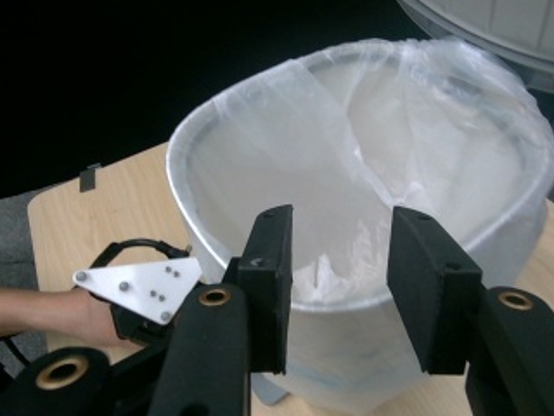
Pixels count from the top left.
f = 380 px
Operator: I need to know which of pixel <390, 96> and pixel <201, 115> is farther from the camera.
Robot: Pixel <390, 96>.
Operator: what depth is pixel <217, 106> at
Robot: 25.6 cm.
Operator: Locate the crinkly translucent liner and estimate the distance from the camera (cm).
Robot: <388, 163>, 32.3 cm
